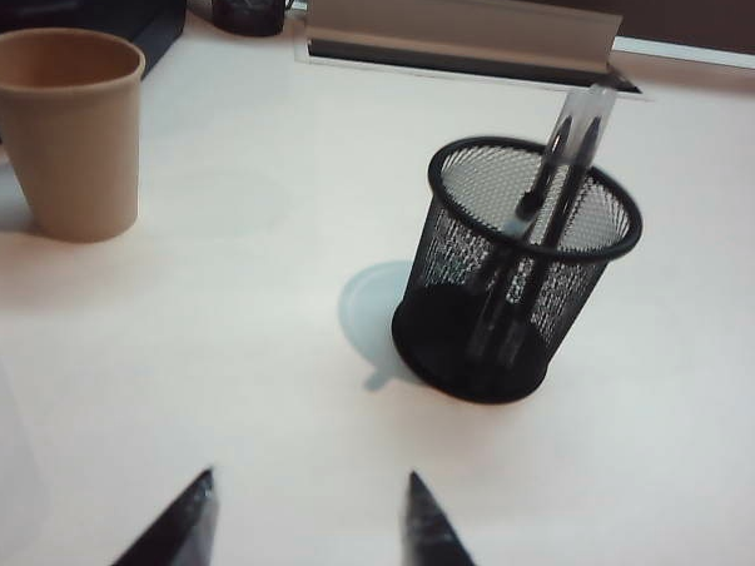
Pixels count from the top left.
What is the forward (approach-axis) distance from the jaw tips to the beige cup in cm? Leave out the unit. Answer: 19.3
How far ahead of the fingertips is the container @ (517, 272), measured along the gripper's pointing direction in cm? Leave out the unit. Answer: 12.7
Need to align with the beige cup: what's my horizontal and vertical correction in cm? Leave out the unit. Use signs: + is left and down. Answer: 13.2, -0.8
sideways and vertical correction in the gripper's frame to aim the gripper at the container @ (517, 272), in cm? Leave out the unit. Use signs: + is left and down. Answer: -6.7, 2.9
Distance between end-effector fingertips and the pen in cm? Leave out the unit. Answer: 20.8
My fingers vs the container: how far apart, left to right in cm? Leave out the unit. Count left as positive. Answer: -6.7
